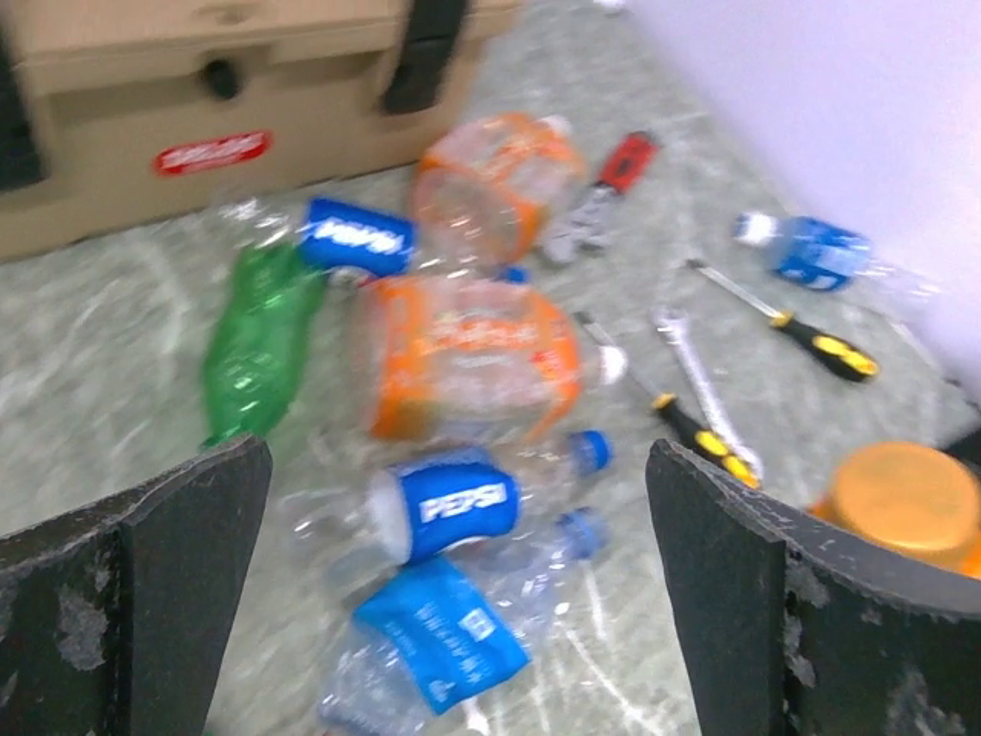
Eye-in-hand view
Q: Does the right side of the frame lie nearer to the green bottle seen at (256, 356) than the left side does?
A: No
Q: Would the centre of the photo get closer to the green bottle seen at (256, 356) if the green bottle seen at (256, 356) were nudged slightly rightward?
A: Yes
